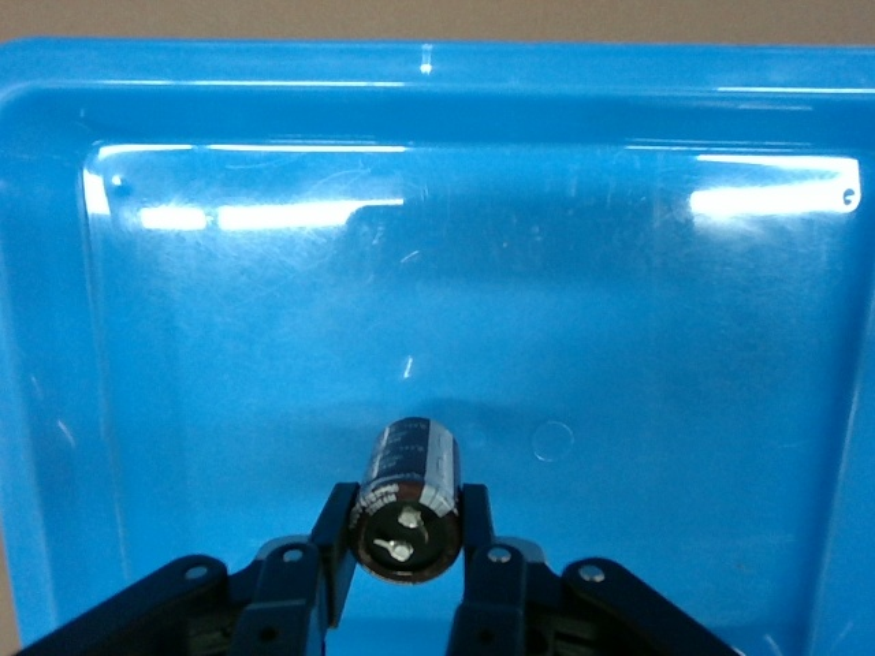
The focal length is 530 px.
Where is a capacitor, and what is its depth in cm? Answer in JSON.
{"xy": [409, 499], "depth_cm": 12.7}
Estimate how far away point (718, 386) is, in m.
0.198
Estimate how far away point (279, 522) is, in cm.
21.0
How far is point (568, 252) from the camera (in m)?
0.188
